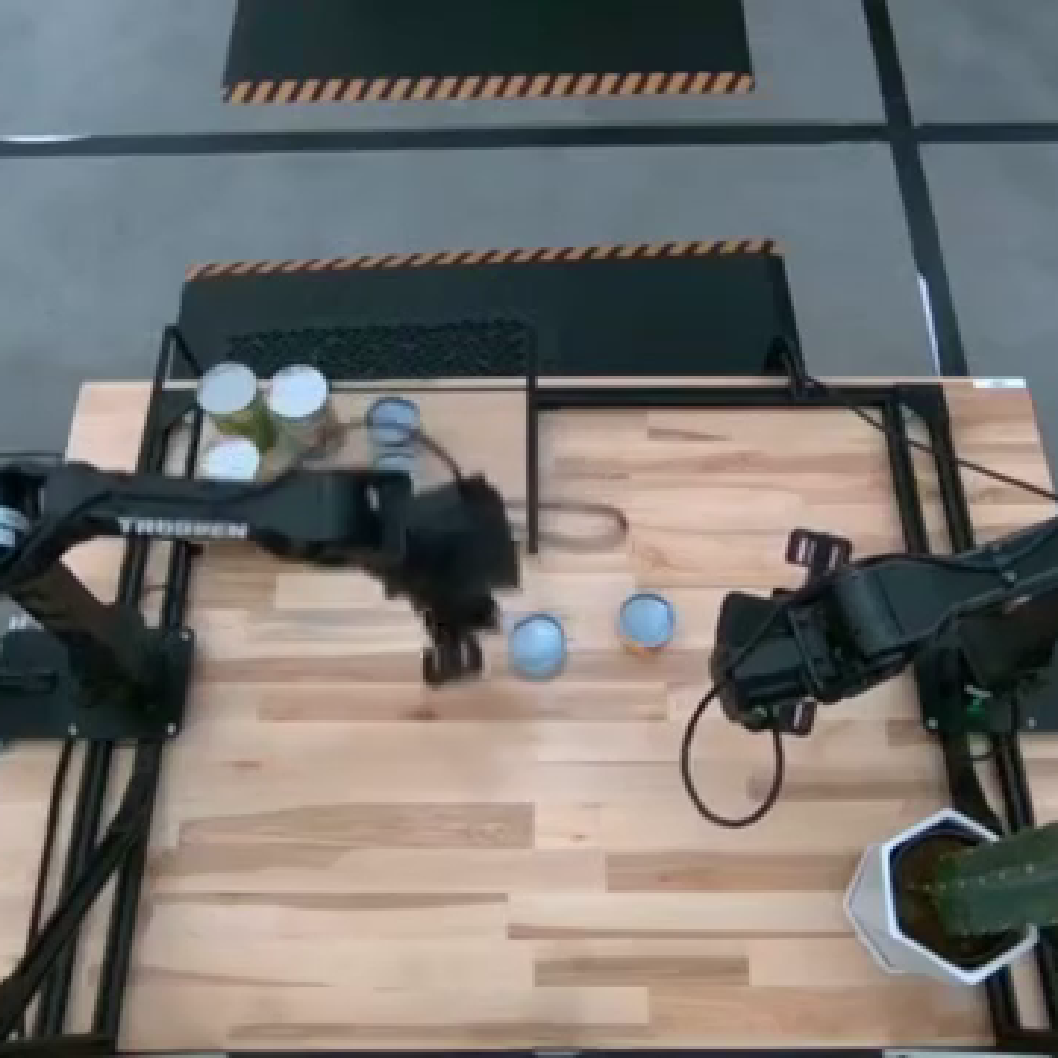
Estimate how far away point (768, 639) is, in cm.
73.4
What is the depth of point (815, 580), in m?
0.834
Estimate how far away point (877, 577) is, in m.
0.667
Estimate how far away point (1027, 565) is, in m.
0.647
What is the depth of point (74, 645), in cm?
86.2
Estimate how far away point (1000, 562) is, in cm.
65.3
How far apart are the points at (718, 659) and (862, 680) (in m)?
0.114
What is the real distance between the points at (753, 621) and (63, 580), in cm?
58.7
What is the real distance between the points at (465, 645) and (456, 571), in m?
0.065
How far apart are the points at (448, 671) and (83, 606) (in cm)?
32.9
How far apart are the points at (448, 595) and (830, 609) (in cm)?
33.4
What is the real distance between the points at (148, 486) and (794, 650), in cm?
49.5
